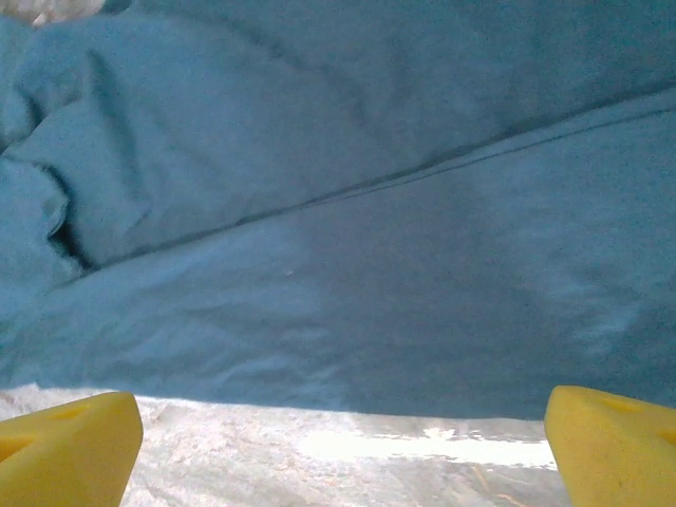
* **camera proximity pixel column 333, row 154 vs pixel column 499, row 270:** pixel column 499, row 270
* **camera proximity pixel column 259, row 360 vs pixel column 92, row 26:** pixel column 259, row 360
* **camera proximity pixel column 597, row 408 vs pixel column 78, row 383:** pixel column 597, row 408
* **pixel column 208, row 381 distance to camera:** 279 mm
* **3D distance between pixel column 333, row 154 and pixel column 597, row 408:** 180 mm
